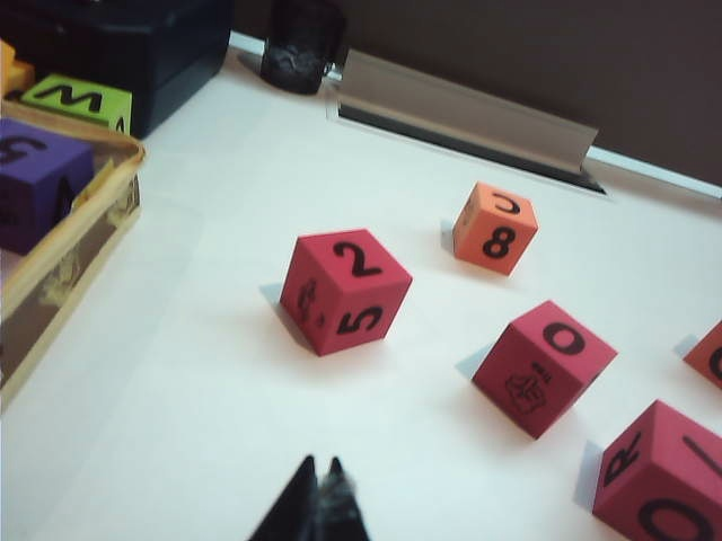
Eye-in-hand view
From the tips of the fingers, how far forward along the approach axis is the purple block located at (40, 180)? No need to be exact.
The remaining forward travel before the fingers are even with the purple block located at (40, 180) is 18cm.
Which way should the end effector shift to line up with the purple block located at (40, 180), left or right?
To grasp the purple block located at (40, 180), the jaws have to slide left.
